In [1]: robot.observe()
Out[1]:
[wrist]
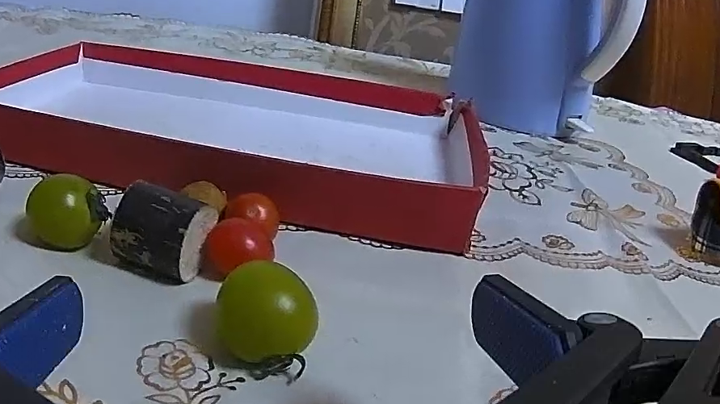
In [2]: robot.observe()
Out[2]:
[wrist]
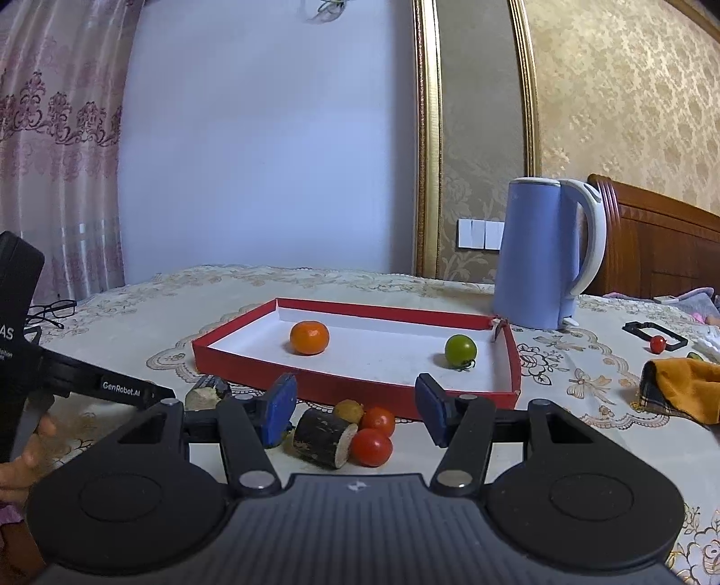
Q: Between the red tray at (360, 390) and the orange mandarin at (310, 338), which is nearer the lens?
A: red tray
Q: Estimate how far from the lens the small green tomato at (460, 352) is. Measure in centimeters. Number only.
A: 33.8
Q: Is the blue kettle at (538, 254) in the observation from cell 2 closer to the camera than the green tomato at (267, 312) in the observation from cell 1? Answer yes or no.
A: No
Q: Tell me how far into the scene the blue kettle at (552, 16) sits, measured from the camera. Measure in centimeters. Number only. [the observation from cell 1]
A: 49.4
